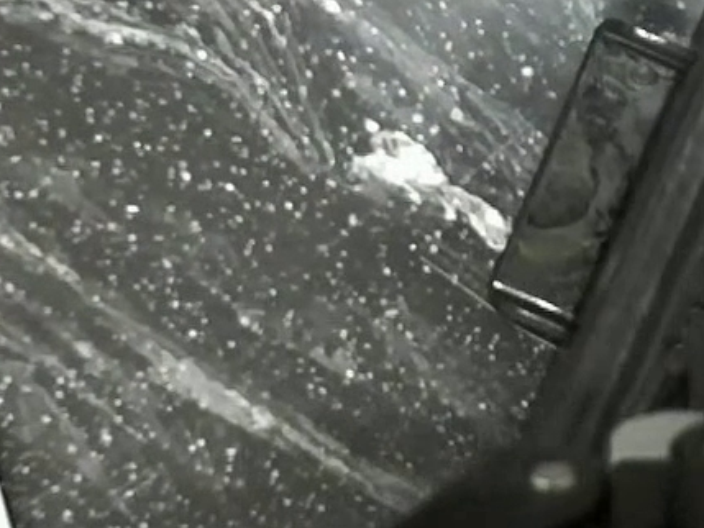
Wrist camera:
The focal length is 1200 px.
Find the real distance, not the image one, between the spot at x=59, y=209 and the spot at x=117, y=389. [cm]
4.7 cm

Please report the distance between the lens and the spot at x=246, y=176. [cm]
30.1 cm

distance camera the spot at x=440, y=22
[cm]
28.8 cm

What's the camera's distance to the spot at x=91, y=133, in cm?
30.4 cm

